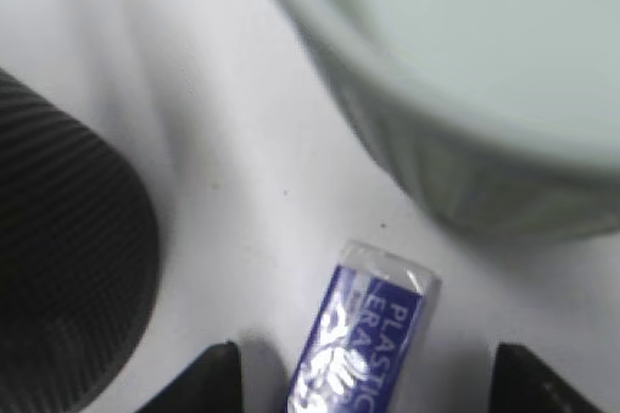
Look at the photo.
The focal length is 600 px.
Could you estimate how far the eraser at pixel 351,392 is from the camera?
A: 0.18 meters
B: 0.27 meters
C: 0.12 meters
C
